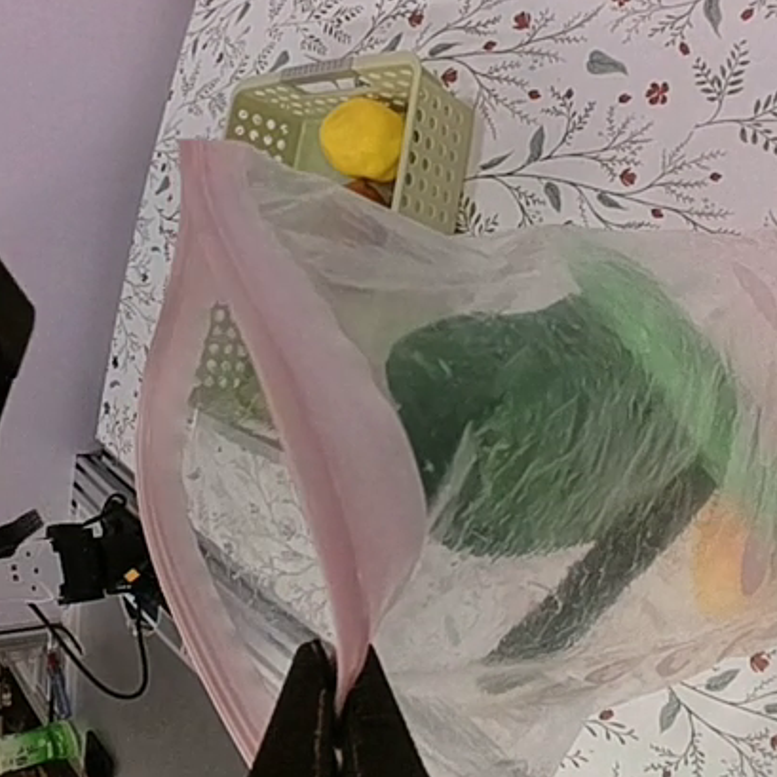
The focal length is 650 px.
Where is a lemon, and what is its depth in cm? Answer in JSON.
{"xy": [365, 130], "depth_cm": 46.2}
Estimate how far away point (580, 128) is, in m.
0.40
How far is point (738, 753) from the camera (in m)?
0.28
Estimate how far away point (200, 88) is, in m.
0.73
